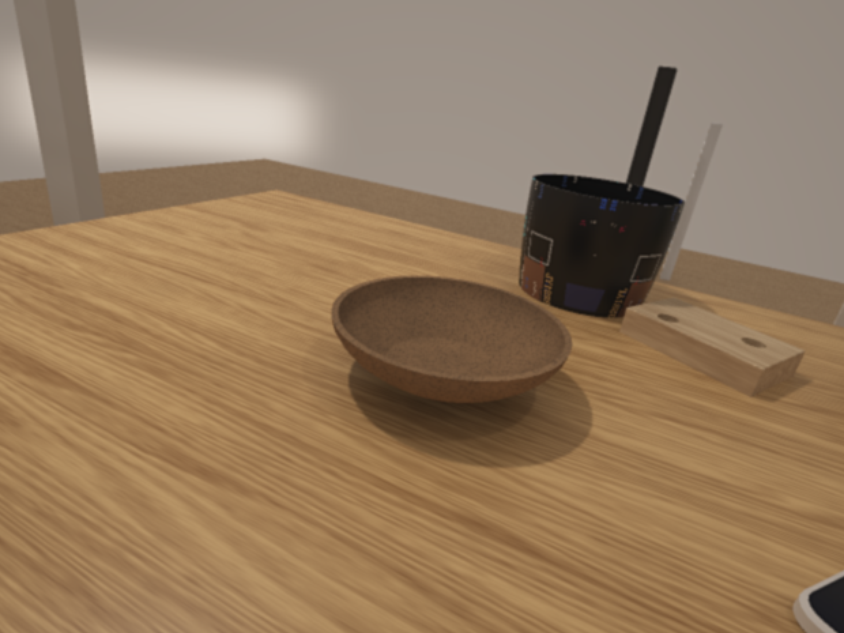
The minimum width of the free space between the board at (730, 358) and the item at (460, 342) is 4.0in.
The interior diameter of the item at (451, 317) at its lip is 4.8in.
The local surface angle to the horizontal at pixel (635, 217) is 89°.
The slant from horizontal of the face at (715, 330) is 0°.
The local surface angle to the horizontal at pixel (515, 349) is 37°.
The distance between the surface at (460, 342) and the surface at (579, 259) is 5.1in.
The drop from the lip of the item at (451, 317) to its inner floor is 1.2in.
